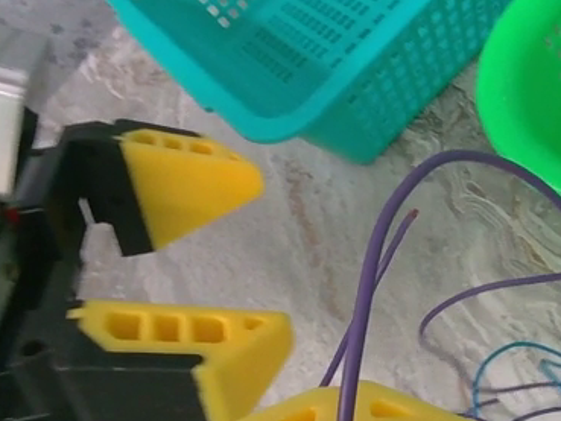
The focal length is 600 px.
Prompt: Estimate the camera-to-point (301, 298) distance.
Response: I'd say 14.2 in.

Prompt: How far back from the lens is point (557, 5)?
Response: Looks like 9.8 in.

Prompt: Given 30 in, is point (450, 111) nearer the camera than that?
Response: Yes.

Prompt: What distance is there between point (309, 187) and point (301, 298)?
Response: 3.0 in

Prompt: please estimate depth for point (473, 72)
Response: 14.4 in.

